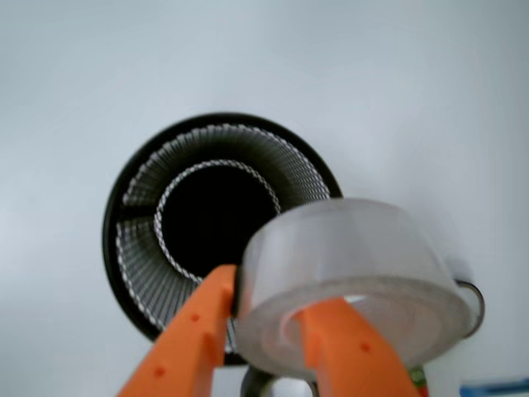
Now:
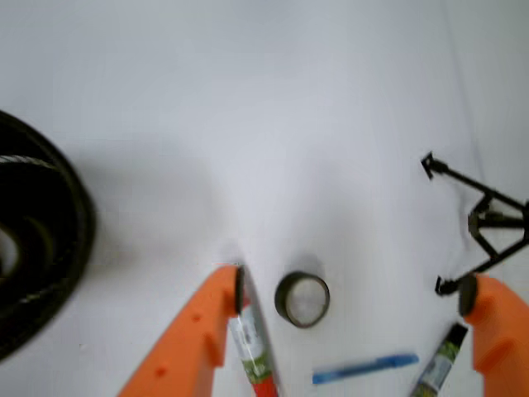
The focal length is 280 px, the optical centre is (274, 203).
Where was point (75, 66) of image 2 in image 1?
[256, 80]
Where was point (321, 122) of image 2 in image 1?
[473, 112]
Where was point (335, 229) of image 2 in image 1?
[485, 229]
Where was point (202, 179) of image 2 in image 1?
[355, 177]
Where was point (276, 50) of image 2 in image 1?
[427, 39]
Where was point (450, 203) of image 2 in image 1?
out of view
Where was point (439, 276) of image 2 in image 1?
out of view
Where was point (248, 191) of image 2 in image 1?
[397, 188]
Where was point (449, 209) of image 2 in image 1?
out of view
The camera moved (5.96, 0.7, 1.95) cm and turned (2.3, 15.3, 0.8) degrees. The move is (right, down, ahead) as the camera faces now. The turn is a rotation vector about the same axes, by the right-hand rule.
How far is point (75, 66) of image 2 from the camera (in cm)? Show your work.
Same point in image 1: (256, 80)
Lens distortion: small
With the camera's turn undone = (256, 80) rotated by (-2.3, -15.3, -0.8) degrees = (177, 88)
Shift in x = 177 - 75 = 102 px
Pixels from centre = 177 - 274 = -97 px
Depth = (focal length · move right - pixels from centre · move ahead) / shift = (280 · 5.96 - (-97) · 1.95) / 102 = (1668.8 - (-189.15)) / 102 = 1857.95 / 102 = 18.2 cm
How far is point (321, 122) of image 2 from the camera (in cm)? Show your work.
Same point in image 1: (473, 112)
Lens distortion: small
With the camera's turn undone = (473, 112) rotated by (-2.3, -15.3, -0.8) degrees = (374, 133)
Shift in x = 374 - 321 = 53 px
Pixels from centre = 374 - 274 = 100 px
Depth = (focal length · move right - pixels from centre · move ahead) / shift = (280 · 5.96 - 100 · 1.95) / 53 = (1668.8 - 195) / 53 = 1473.8 / 53 = 27.8 cm
